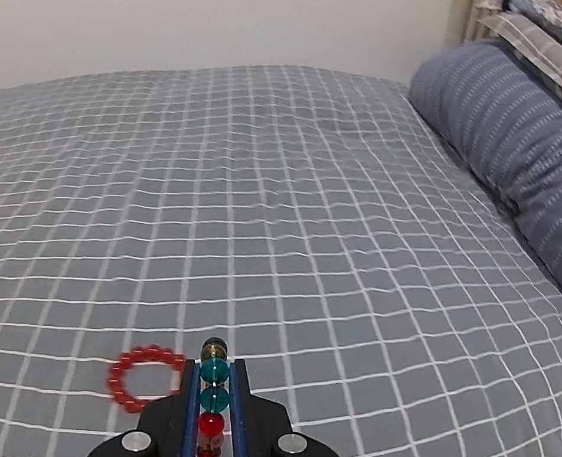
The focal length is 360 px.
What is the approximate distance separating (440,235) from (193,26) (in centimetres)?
83.4

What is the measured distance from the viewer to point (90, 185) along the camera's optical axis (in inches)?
21.02

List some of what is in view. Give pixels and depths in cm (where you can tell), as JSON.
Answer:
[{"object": "multicolour bracelet", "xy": [213, 400]}, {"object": "bed", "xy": [208, 205], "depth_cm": 51.3}]

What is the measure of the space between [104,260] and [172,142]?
13.73 inches

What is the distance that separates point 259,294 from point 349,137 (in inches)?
20.35

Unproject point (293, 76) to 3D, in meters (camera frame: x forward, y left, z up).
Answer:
(0.927, -0.047, 0.411)

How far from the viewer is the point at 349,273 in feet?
1.40

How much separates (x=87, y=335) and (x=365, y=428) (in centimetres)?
26.8

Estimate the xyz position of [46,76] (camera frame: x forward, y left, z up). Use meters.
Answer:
(0.878, 0.678, 0.500)

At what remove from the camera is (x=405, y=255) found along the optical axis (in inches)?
18.37

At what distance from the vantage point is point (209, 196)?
0.53 meters

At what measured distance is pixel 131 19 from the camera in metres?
0.85

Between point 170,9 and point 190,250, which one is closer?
point 190,250

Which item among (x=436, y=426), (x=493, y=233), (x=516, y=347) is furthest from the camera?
(x=493, y=233)

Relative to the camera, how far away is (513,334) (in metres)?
0.36

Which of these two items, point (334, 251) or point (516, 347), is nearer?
point (516, 347)

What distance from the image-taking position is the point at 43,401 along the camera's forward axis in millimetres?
232

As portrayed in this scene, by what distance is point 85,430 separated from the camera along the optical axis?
0.22 m
